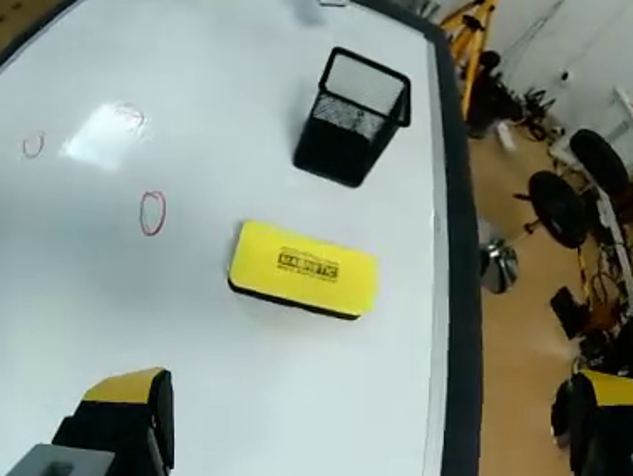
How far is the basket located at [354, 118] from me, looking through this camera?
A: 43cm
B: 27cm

B

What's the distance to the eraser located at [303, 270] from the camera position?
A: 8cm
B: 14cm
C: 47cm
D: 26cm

D

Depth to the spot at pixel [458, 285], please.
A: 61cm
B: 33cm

B

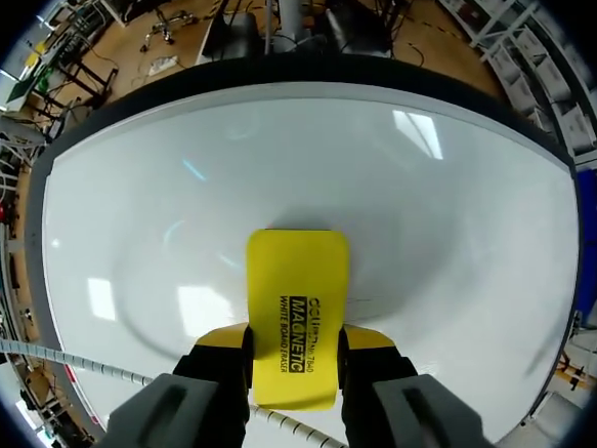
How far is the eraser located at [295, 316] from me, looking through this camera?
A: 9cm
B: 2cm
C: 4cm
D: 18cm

A

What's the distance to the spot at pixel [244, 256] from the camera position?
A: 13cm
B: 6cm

A

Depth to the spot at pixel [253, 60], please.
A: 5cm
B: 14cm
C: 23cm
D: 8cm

B

